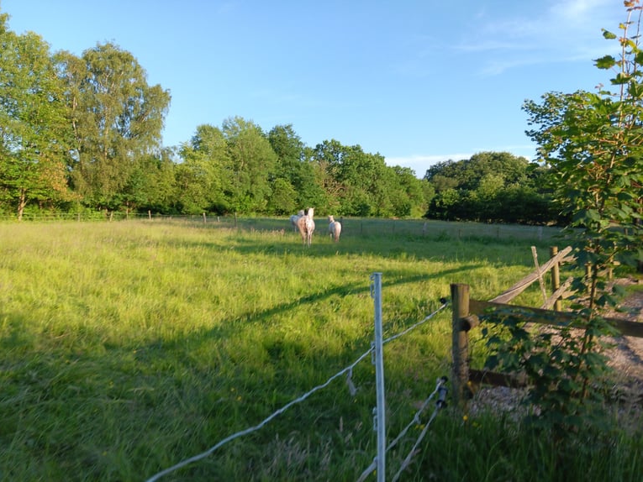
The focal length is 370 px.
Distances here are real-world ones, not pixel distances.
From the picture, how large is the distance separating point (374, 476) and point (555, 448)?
3.79 ft

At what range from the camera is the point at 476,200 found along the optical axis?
50.3 meters

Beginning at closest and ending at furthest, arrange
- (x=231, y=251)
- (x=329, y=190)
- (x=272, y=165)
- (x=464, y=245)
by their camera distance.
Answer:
(x=231, y=251)
(x=464, y=245)
(x=272, y=165)
(x=329, y=190)

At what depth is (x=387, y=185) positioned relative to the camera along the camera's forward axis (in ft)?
235

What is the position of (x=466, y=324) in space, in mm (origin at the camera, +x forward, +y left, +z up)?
(2810, -1111, -642)

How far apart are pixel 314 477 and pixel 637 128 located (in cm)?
294

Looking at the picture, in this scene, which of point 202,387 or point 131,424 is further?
point 202,387

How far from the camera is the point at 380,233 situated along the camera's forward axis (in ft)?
79.4

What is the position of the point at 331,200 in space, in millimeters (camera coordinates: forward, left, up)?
(63500, -1753, 7102)

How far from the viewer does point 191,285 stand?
6751 mm

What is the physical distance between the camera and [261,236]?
17215mm

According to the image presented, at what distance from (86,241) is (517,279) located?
1222 centimetres

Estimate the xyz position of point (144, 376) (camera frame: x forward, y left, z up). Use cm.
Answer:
(355, 172, -132)

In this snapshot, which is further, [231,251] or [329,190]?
[329,190]

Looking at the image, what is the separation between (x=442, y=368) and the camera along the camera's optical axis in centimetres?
412

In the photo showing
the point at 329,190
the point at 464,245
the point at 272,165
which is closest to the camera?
the point at 464,245

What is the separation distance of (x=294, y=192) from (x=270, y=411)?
54660 millimetres

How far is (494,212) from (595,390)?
48.3 meters

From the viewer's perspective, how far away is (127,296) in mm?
5723

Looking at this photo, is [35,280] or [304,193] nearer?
[35,280]

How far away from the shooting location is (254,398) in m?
3.38

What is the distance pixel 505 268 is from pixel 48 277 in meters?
10.9

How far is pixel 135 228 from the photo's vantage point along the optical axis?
17693 mm
